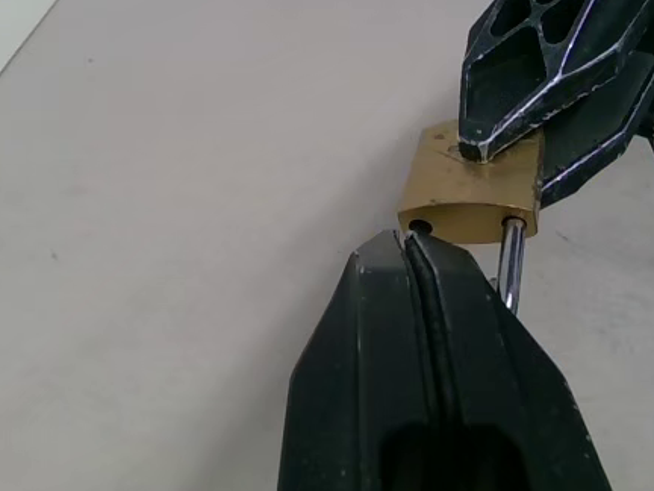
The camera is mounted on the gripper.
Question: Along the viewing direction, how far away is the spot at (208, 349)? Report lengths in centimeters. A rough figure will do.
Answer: ~23 cm

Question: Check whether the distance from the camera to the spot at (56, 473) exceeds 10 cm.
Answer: yes

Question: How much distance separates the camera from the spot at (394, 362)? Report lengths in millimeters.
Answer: ~65 mm

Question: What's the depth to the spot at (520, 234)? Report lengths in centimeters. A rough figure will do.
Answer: ~10 cm

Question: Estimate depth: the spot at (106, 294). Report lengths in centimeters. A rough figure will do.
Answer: ~23 cm

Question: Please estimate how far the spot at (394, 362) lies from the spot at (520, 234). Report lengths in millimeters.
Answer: ~47 mm

